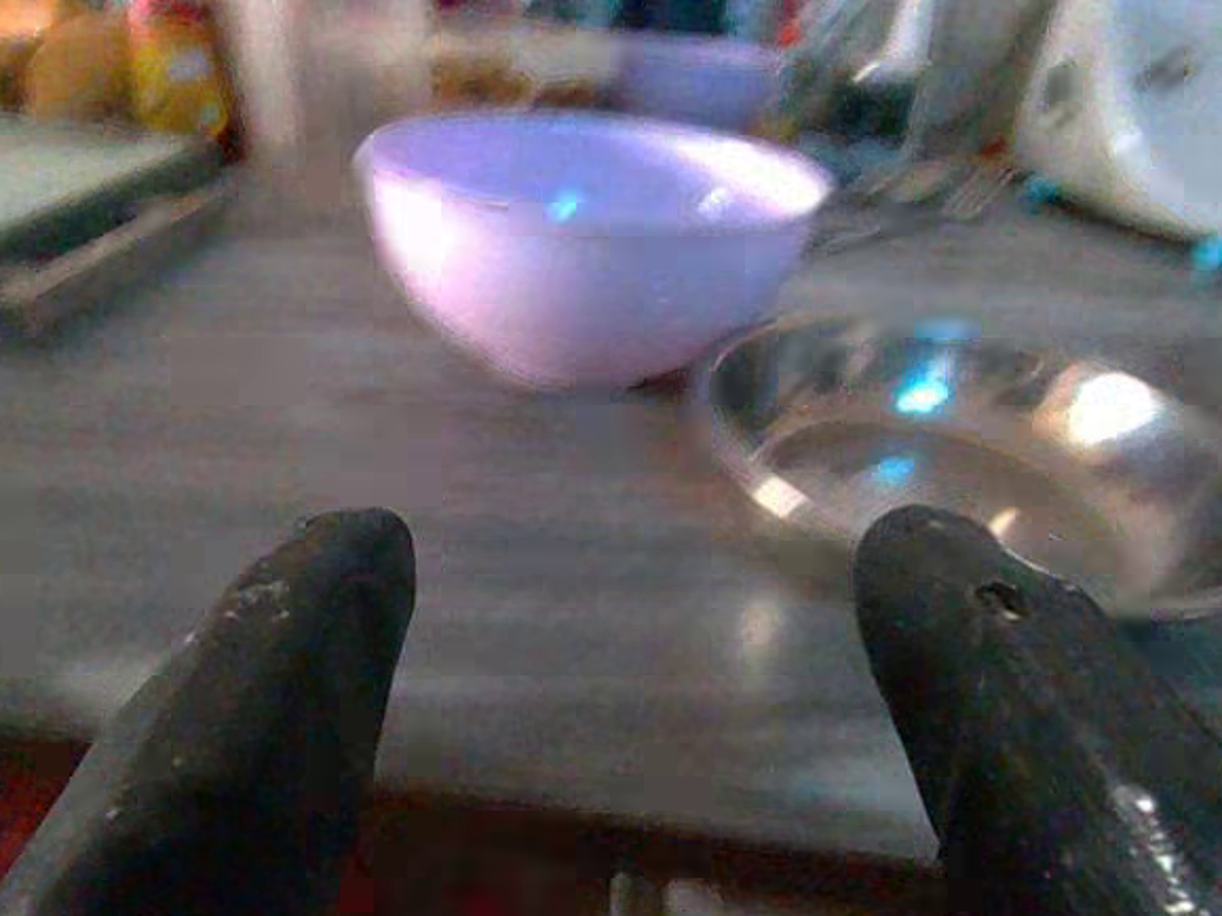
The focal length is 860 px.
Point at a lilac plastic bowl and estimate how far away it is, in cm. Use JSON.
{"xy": [583, 247], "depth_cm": 21.2}
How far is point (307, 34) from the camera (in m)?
0.364
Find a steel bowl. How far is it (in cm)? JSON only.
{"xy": [841, 421], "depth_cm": 24.6}
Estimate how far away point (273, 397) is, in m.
0.248
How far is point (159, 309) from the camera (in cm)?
29.3
